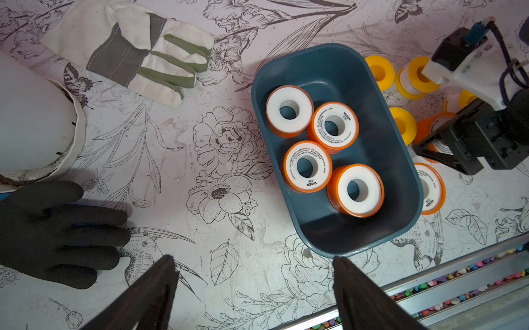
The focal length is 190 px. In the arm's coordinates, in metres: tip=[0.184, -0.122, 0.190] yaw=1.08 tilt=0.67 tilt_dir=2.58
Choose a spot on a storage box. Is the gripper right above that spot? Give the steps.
Storage box: at (329, 71)
Going straight down, the gripper lands at: (249, 224)
Error right in the picture ≈ 0.124 m
Error up in the picture ≈ 0.219 m
Picture right, in the arm's axes = (cos(yaw), sin(yaw)) = (cos(1.08), sin(1.08)) = (0.471, 0.882)
Picture up, in the arm's axes = (-sin(yaw), cos(yaw)) = (-0.882, 0.471)
Move = error right · picture right + error up · picture up = 0.124 · (0.471, 0.882) + 0.219 · (-0.882, 0.471) = (-0.135, 0.213) m
Goal = tip + move = (0.184, -0.122) + (-0.135, 0.213) = (0.049, 0.091) m
Distance to move = √((-0.135)² + 0.213²) = 0.252 m
Lined up (within 0.02 m)? 0.252 ≥ 0.02, so no
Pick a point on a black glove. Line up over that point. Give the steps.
Black glove: at (57, 231)
Going straight down, the gripper lands at: (249, 224)
Error right in the picture ≈ -0.249 m
Error up in the picture ≈ -0.004 m
Picture right, in the arm's axes = (cos(yaw), sin(yaw)) = (cos(1.08), sin(1.08)) = (0.471, 0.882)
Picture up, in the arm's axes = (-sin(yaw), cos(yaw)) = (-0.882, 0.471)
Move = error right · picture right + error up · picture up = -0.249 · (0.471, 0.882) + (-0.004) · (-0.882, 0.471) = (-0.114, -0.222) m
Goal = tip + move = (0.184, -0.122) + (-0.114, -0.222) = (0.070, -0.344) m
Distance to move = √((-0.114)² + (-0.222)²) = 0.250 m
Lined up already (within 0.02 m)? 0.250 ≥ 0.02, so no
